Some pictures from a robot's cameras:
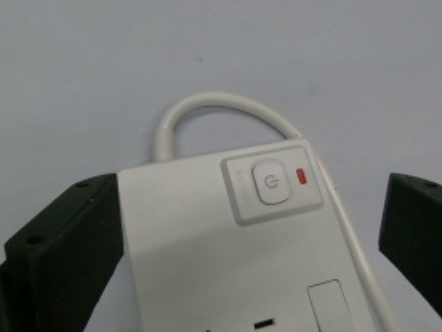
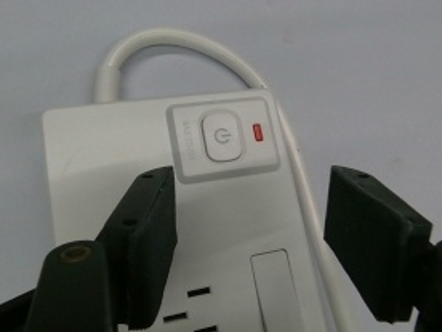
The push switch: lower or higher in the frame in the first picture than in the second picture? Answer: Lower.
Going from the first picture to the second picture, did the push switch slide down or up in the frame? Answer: Up.
